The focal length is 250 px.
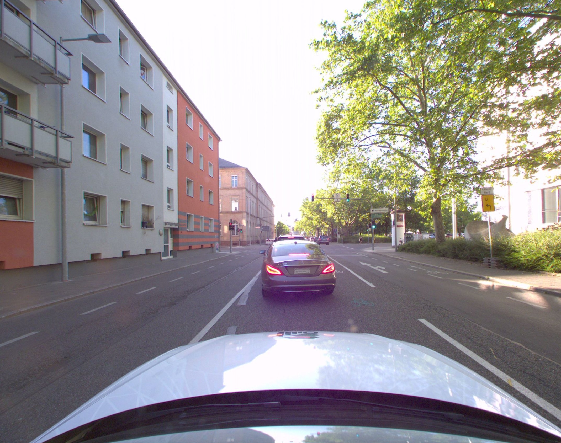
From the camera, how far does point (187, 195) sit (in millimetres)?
20411

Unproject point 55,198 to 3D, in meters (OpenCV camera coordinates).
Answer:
(-7.91, -0.79, 9.48)

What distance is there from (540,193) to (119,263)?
32.8 meters

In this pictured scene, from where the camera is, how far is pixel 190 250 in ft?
68.7

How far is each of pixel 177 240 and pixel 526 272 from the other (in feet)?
63.1

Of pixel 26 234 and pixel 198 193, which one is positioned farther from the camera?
pixel 198 193

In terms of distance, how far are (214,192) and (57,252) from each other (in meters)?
18.1

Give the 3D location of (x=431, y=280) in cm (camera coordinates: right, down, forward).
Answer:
(519, 200, 839)

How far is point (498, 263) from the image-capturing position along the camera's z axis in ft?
33.0

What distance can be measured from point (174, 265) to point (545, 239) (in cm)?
1681

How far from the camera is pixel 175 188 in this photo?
1862 cm

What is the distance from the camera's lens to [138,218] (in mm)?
14177

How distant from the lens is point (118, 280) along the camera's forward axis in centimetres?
974

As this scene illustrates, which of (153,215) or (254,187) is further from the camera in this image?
(254,187)

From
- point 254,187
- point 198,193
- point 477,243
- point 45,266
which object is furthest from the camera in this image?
point 254,187

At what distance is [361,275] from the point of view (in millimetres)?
9515

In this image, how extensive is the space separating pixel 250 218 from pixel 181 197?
30.1m

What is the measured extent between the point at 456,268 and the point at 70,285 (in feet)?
49.6

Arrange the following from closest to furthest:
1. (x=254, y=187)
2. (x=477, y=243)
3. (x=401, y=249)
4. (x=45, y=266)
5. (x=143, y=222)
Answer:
(x=45, y=266)
(x=477, y=243)
(x=143, y=222)
(x=401, y=249)
(x=254, y=187)

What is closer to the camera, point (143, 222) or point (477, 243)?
point (477, 243)

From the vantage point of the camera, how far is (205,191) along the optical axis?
80.3ft

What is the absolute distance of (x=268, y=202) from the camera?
257 ft

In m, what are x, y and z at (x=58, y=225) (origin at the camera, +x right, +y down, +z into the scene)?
(-7.92, 0.18, 9.55)
